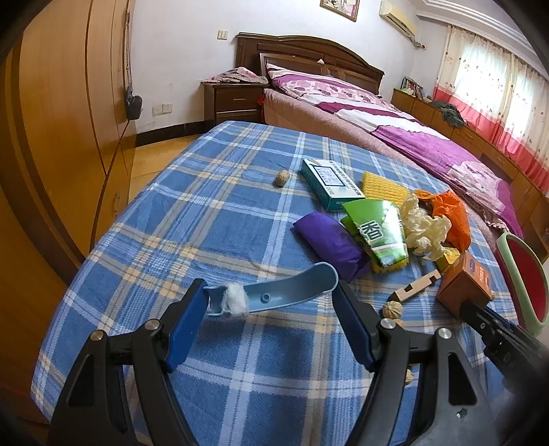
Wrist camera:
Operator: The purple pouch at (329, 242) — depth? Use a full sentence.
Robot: The camera is separated from the purple pouch at (329, 242) by 16.8 centimetres.
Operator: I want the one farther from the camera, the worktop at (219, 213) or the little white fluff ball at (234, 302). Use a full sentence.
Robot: Comparing how far the worktop at (219, 213) and the little white fluff ball at (234, 302) are from the camera, the farther is the worktop.
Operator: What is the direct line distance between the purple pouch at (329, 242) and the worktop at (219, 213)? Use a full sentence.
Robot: A straight line from the purple pouch at (329, 242) to the worktop at (219, 213) would be 10.8 centimetres long.
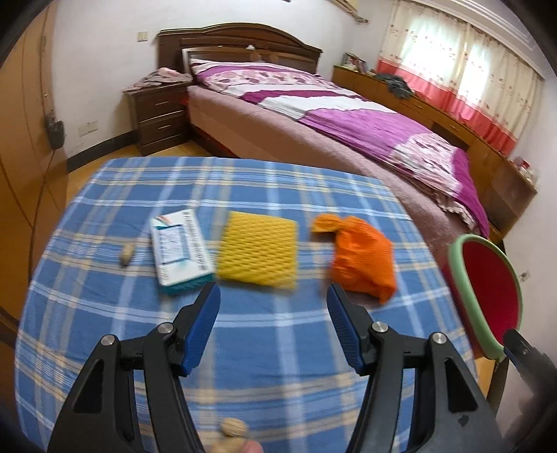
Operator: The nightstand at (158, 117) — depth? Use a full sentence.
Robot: The camera is separated from the nightstand at (158, 117) by 120.9 centimetres.
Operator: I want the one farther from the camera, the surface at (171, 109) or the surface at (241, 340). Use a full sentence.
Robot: Comparing how far the surface at (171, 109) and the surface at (241, 340) are from the camera, the farther is the surface at (171, 109).
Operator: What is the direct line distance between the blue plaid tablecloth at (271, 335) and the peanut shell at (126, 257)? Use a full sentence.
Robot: A straight line from the blue plaid tablecloth at (271, 335) to the peanut shell at (126, 257) would be 16.2 centimetres long.
